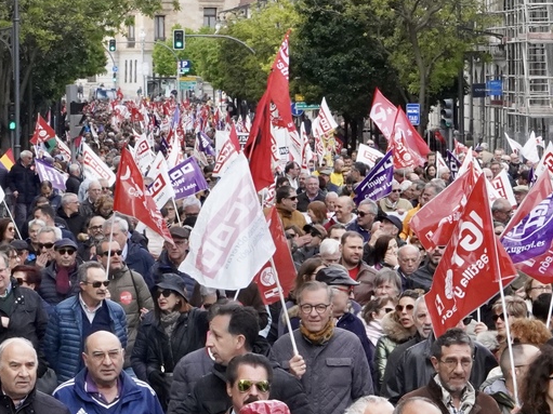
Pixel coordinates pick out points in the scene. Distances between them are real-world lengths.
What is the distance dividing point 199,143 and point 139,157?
23.7 metres

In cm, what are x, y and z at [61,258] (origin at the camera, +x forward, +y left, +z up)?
(1536, 155, -37)

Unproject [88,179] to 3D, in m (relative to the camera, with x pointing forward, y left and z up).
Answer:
(28.84, 2.54, 0.36)

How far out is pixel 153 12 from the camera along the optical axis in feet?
196

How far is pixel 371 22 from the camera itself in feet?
207

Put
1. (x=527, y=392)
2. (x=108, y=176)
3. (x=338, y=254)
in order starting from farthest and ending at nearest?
(x=108, y=176), (x=338, y=254), (x=527, y=392)

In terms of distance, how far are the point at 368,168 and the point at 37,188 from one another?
17.4 feet

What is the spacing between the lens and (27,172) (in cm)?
3210

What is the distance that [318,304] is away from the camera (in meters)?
10.4

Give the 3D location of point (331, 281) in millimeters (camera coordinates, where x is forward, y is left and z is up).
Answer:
(12369, -318, -430)

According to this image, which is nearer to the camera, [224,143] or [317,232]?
[317,232]

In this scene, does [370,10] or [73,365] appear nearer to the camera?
[73,365]

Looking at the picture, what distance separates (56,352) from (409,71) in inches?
2033

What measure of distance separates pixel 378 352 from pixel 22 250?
492 centimetres

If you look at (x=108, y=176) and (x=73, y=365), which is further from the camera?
(x=108, y=176)

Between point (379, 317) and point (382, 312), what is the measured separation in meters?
0.12

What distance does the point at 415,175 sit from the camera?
27852mm

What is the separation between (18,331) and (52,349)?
236mm

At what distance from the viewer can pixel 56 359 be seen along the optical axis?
41.3 ft

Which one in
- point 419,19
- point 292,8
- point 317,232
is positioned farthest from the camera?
point 292,8

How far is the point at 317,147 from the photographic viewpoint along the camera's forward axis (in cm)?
4193

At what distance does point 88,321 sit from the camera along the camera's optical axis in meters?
12.4

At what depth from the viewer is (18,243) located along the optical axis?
16.6m
